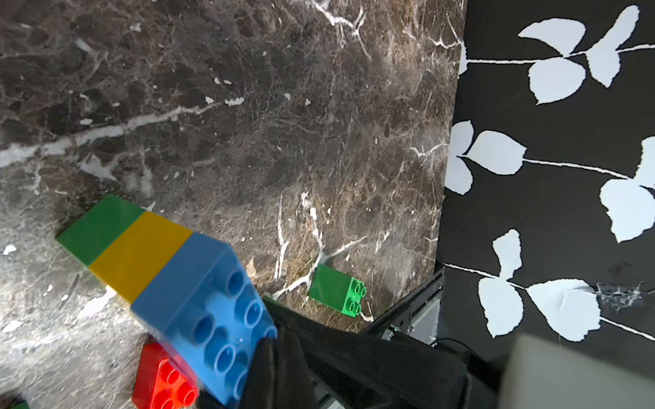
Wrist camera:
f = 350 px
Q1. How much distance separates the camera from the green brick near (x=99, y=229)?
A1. 0.139 metres

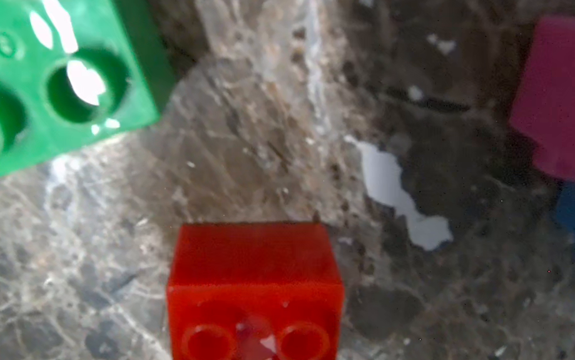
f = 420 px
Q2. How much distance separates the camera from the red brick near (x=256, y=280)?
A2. 0.075 metres

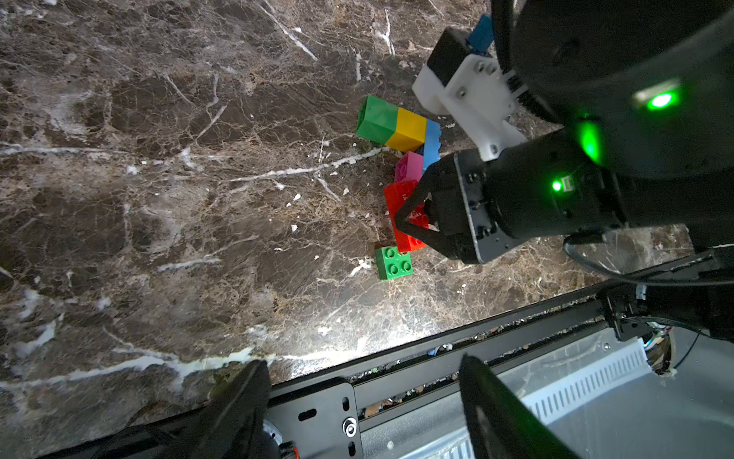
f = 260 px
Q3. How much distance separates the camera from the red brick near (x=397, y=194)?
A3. 0.246 metres

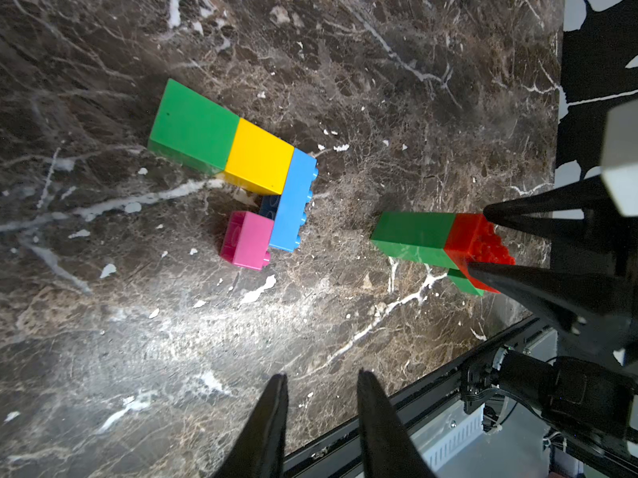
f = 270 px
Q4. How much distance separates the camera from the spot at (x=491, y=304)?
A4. 0.422 metres

